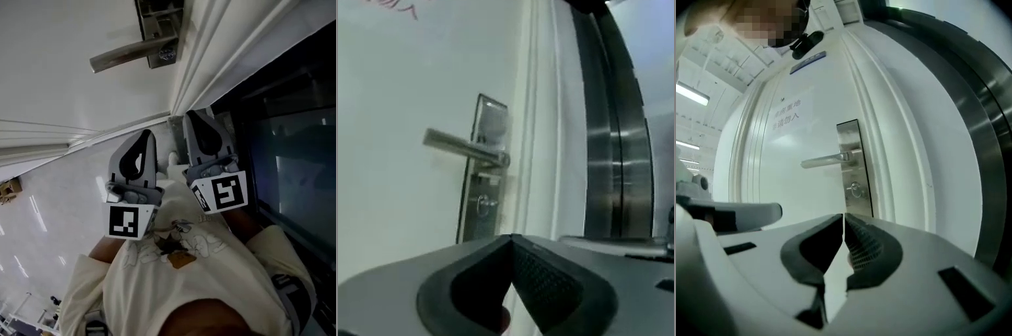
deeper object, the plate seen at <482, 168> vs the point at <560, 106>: point at <560, 106>
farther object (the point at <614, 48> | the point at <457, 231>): point at <614, 48>
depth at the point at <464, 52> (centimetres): 27.6
